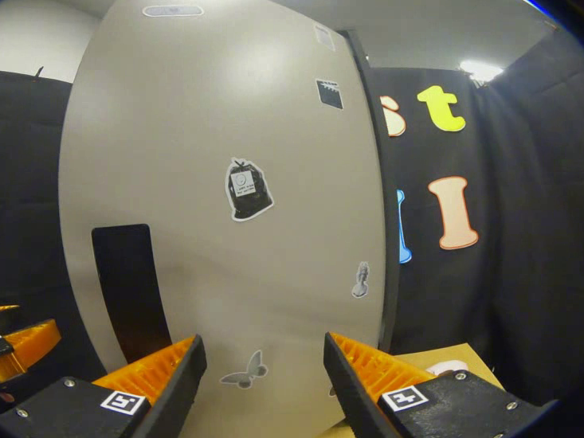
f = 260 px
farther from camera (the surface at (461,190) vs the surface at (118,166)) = the surface at (461,190)
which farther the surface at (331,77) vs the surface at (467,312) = the surface at (467,312)
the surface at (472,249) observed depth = 77 centimeters
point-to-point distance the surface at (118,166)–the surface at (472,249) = 102 centimeters
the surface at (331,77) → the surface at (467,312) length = 97 centimeters
